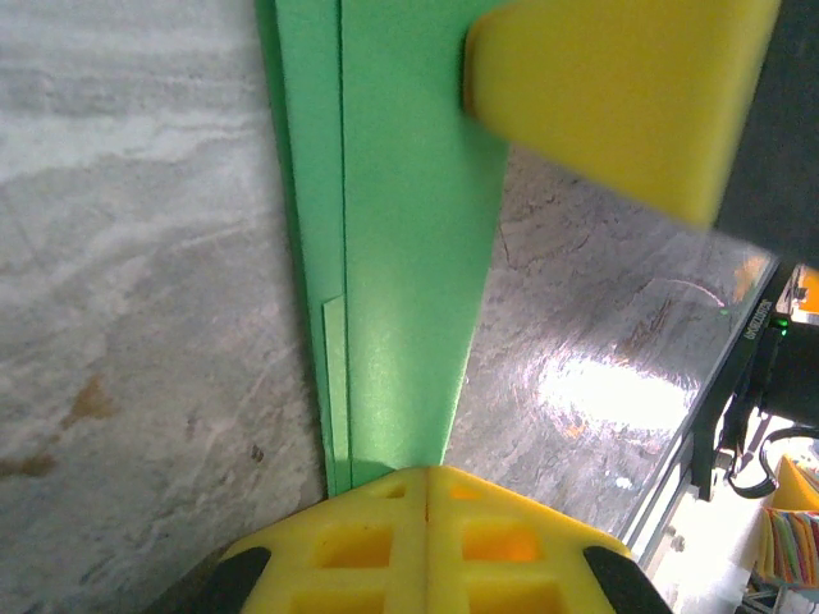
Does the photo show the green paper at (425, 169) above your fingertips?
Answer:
Yes.
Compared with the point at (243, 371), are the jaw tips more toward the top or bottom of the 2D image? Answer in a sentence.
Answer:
The jaw tips are nearer the bottom of the 2D image than the point at (243, 371).
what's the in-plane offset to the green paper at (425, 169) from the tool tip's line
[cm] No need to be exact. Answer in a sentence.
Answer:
It needs 0 centimetres to the right and 6 centimetres up.
